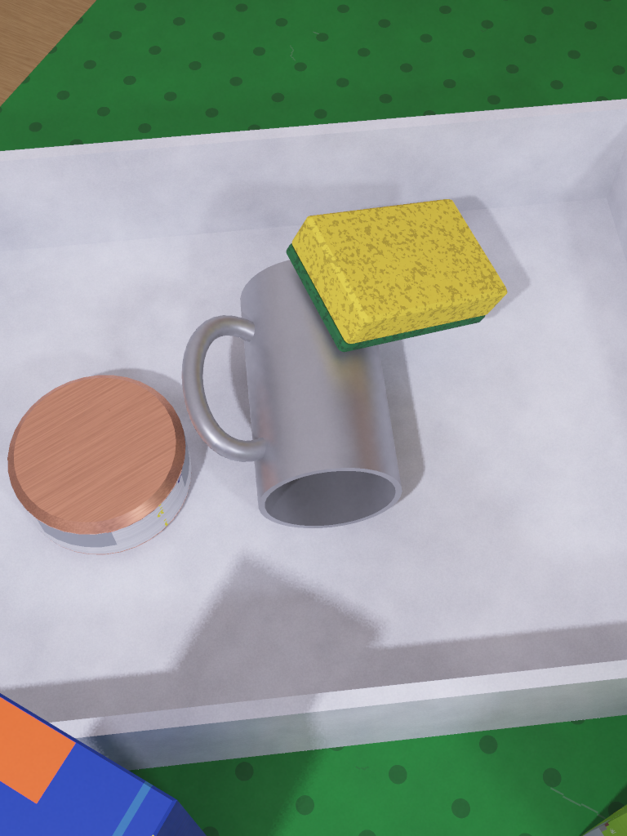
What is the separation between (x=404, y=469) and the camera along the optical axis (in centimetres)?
52.3

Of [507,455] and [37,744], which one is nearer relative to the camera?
[37,744]

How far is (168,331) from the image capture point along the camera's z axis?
0.56 meters

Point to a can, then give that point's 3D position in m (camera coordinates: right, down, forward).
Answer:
(100,464), at (-0.100, 0.022, 0.486)

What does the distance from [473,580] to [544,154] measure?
240 mm

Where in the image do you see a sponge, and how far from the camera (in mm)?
(394,272), 480 mm

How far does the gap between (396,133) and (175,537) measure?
0.782 ft

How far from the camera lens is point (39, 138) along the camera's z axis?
2.083 ft

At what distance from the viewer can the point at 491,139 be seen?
552 mm

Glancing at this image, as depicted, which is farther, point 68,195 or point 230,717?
point 68,195

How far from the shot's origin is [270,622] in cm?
48.6

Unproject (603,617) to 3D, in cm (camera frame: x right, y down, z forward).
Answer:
(13.7, 9.4, 48.6)

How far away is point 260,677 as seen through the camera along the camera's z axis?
0.47m

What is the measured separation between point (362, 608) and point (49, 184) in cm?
27.5

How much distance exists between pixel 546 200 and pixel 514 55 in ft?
0.41

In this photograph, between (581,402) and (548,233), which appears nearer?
(581,402)

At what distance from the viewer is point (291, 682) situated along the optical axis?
47.2 cm

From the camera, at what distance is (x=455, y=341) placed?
0.56 meters

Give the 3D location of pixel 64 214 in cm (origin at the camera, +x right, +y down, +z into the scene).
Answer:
(-13.7, -11.2, 56.8)
